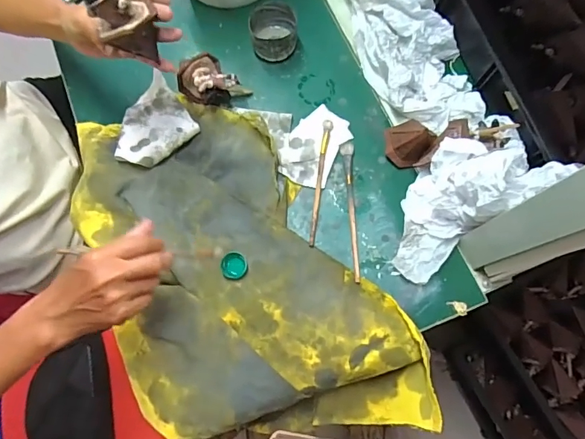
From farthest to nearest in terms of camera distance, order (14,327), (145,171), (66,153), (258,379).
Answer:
(66,153) → (145,171) → (258,379) → (14,327)

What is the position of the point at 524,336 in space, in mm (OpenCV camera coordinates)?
(466, 234, 899)

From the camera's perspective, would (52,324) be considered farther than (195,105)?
No

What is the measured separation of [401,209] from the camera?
0.550 meters

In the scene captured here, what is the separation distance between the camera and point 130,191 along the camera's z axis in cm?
53.8

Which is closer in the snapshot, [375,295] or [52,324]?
[52,324]

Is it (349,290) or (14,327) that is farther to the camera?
(349,290)

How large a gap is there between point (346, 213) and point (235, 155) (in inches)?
6.40

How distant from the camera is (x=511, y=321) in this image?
0.898 meters

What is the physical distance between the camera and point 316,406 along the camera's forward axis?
55.5 cm

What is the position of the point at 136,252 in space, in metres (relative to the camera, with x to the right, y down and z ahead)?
(-0.144, 0.030, 0.398)

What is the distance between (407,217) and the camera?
0.536m

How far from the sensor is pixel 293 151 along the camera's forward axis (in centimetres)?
57.1

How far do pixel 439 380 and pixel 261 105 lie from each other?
0.917 m

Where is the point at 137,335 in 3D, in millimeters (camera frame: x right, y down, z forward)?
(-182, 136, 509)

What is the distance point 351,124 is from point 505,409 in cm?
74.3

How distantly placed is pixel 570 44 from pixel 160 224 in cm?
58.0

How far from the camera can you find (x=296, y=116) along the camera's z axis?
58.8 centimetres

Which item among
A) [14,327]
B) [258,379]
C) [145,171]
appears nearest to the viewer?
[14,327]

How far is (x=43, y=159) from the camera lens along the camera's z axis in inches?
24.30

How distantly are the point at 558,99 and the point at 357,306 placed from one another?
1.184ft

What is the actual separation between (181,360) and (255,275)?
0.425 ft

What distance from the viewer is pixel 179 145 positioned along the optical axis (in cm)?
55.9
